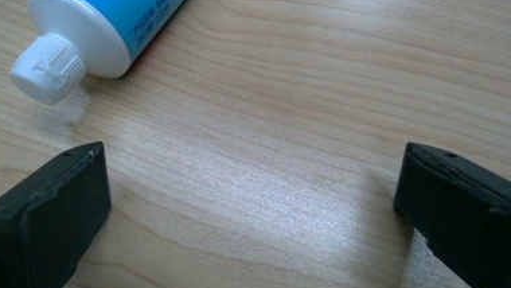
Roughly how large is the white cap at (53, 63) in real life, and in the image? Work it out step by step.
Actual size ≈ 2.1 cm
Edges: (25, 92), (72, 45)
Size in pixels = sqrt((72 - 25)^2 + (92 - 45)^2) = 66 px
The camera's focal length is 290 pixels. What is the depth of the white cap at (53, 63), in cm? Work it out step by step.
Distance = focal length * actual size / size in pixels = 290 * 2.1 / 66 = 9.2 cm
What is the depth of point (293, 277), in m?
0.089
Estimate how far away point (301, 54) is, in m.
0.127
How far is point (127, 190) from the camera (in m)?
0.102
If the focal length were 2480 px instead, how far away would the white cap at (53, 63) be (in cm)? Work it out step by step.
Distance = focal length * actual size / size in pixels = 2480 * 2.1 / 66 = 78.9 cm
